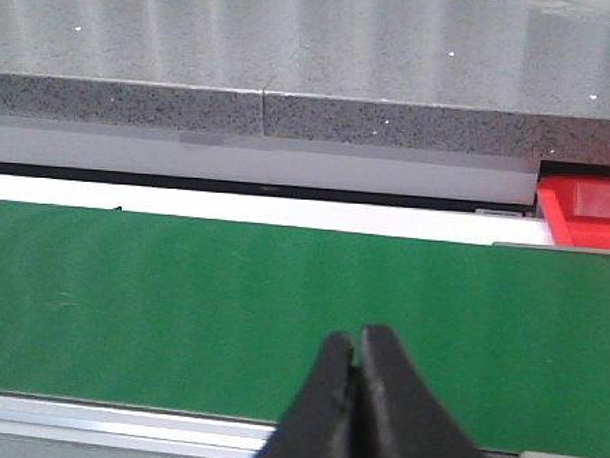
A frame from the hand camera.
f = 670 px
[request] Along the viewing direction, how far away is the surface at (352, 285) (centimeters)?
[reply] around 33.0 cm
[request] does the surface at (450, 201) sit further than 30 cm away from the lens
Write 1 for yes and 0 for no.
[reply] 1
[request] Seen from the camera, which is farther off, the surface at (60, 140) or the surface at (430, 354)?
[reply] the surface at (60, 140)
[request] How far away from the viewer does the surface at (167, 174) sit (centimeters)?
[reply] around 59.1 cm
[request] How far is it from the surface at (450, 201) over to the surface at (413, 67) (centimeters)?
[reply] around 12.5 cm
[request] Next, the distance between the surface at (60, 140) and the surface at (167, 174). (Unit: centimeters)
[reply] around 9.4 cm
